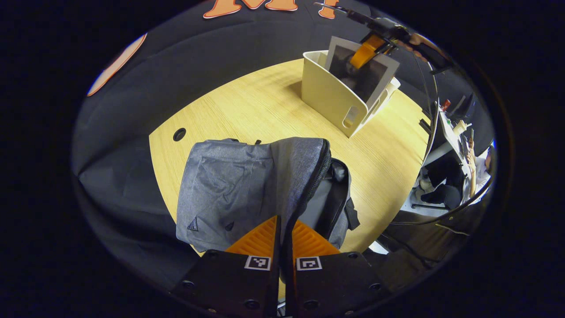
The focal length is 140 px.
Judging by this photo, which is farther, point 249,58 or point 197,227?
point 249,58

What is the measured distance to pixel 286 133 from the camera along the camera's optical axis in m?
0.37

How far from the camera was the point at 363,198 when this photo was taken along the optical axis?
295 mm

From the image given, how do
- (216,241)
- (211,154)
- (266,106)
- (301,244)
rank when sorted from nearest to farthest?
1. (301,244)
2. (216,241)
3. (211,154)
4. (266,106)

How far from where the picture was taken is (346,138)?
362 mm

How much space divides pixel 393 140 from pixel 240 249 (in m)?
0.51

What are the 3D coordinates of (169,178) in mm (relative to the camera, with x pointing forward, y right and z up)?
(326, -338, -59)

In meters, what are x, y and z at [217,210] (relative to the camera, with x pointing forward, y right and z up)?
(0.255, -0.131, -0.116)

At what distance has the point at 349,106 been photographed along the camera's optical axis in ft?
0.92

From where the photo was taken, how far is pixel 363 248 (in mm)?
242

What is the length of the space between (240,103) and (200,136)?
181 millimetres

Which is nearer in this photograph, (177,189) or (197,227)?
(197,227)

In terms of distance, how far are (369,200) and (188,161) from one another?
46.9 centimetres

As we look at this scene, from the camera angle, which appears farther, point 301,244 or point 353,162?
point 353,162

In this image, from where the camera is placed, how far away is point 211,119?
1.321 feet

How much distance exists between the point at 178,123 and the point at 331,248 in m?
0.58

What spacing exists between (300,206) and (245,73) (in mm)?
625

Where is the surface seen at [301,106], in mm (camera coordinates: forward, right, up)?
(411, 63, 198)

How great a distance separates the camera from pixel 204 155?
303mm

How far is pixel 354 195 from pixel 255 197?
0.756 feet

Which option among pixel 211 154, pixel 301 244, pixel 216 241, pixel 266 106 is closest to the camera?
pixel 301 244

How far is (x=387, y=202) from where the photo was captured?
28.6cm

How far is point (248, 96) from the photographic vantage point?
17.19 inches
